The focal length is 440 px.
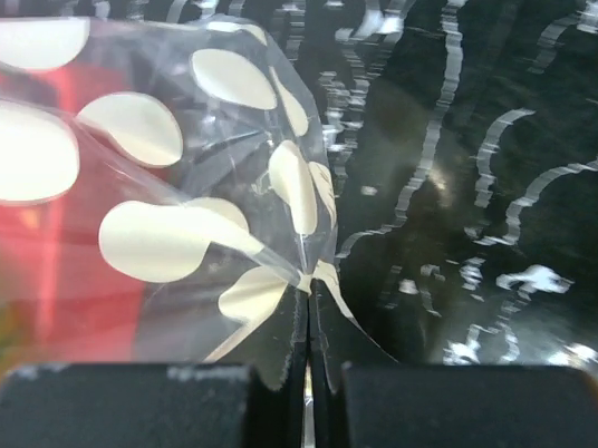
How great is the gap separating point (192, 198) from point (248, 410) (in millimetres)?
192

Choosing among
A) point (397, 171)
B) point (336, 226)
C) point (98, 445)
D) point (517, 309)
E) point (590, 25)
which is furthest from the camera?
point (336, 226)

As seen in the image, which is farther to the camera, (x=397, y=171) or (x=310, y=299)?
(x=397, y=171)

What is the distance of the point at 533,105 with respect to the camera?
0.160 metres

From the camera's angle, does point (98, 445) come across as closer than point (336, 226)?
Yes

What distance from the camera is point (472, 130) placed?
17.5 centimetres

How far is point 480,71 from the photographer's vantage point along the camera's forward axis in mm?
171

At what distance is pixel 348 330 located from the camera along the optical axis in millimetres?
98

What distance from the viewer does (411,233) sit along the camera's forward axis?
0.195m

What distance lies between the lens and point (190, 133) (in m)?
0.226

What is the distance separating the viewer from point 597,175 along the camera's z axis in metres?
0.149

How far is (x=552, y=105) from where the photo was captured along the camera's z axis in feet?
0.510

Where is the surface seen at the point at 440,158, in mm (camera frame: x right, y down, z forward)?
(60, -28, 184)

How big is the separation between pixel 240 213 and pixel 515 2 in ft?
0.473

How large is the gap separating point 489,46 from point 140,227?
0.588 feet

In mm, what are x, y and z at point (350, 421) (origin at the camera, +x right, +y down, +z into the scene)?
(4, 15, 32)

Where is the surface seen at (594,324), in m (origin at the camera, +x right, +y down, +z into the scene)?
(0.107, 0.037, 0.152)

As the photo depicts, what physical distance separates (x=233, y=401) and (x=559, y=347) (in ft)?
0.548

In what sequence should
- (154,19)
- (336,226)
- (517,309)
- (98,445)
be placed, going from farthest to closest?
(154,19) > (336,226) > (517,309) > (98,445)

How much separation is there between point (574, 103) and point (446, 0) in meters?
0.066

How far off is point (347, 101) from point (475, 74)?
0.061m

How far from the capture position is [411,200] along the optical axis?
0.194m

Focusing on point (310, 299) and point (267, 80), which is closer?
point (310, 299)
